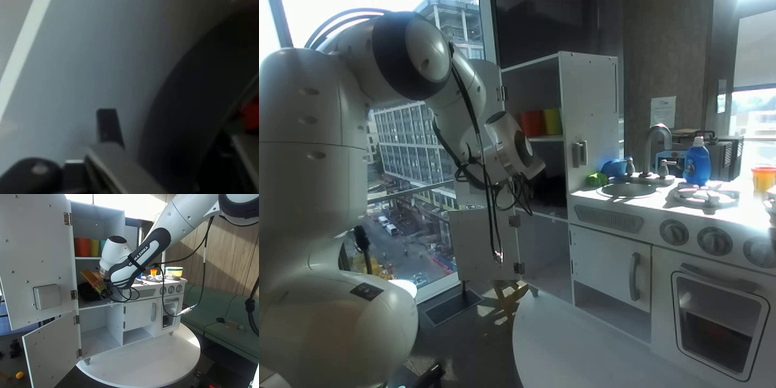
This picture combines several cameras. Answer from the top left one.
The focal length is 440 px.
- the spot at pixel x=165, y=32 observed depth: 196mm.
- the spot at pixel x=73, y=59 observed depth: 167mm.
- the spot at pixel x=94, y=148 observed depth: 126mm.
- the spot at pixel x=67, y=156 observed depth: 190mm.
